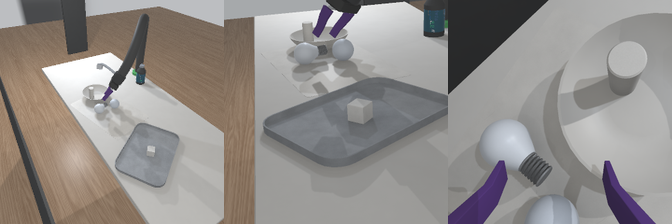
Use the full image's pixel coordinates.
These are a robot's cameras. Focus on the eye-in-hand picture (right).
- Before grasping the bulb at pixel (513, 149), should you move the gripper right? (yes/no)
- no
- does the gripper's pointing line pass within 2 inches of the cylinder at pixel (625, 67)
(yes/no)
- no
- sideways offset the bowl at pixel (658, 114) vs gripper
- The sideways correction needed to align the end effector with the bowl at pixel (658, 114) is 11 centimetres right.
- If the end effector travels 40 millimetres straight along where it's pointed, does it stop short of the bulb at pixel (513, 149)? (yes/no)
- no
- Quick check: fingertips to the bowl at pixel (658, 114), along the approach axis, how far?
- The remaining forward travel before the fingers are even with the bowl at pixel (658, 114) is 5 centimetres.
